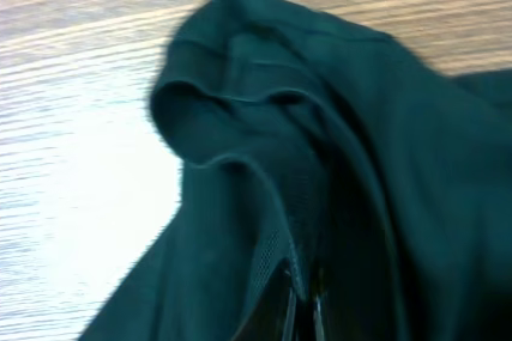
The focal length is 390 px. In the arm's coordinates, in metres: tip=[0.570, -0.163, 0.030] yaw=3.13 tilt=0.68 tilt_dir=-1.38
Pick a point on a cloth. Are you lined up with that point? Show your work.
Cloth: pixel (491, 184)
Where the gripper would land if lowered vertically: (321, 263)
Gap right in the picture ≈ 0.054 m
Gap up in the picture ≈ 0.026 m
Picture right, in the arm's axes = (cos(yaw), sin(yaw)) = (cos(3.13), sin(3.13)) = (-1.000, 0.012)
Picture up, in the arm's axes = (-sin(yaw), cos(yaw)) = (-0.012, -1.000)
Move = gap right * picture right + gap up * picture up = 0.054 * (-1.000, 0.012) + 0.026 * (-0.012, -1.000) = (-0.054, -0.025) m
Target = tip + move = (0.570, -0.163) + (-0.054, -0.025) = (0.516, -0.188) m
Distance to move = sqrt((-0.054)^2 + (-0.025)^2) = 0.060 m
Lined up (within 0.02 m)? 0.060 >= 0.02, so no
